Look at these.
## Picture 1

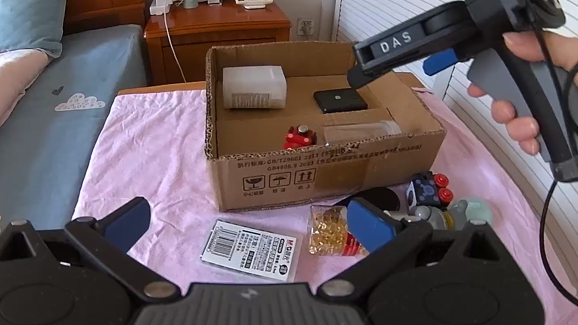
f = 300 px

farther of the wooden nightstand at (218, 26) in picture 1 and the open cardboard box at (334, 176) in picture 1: wooden nightstand
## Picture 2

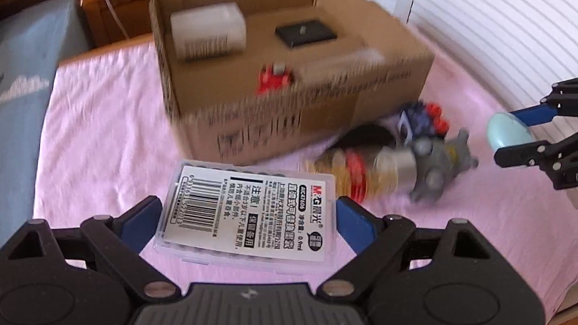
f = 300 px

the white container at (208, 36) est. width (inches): 3.3
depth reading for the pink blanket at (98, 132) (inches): 11.6
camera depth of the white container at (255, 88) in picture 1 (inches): 15.3
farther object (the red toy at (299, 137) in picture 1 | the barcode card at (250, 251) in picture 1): red toy
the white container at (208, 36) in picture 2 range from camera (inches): 12.7
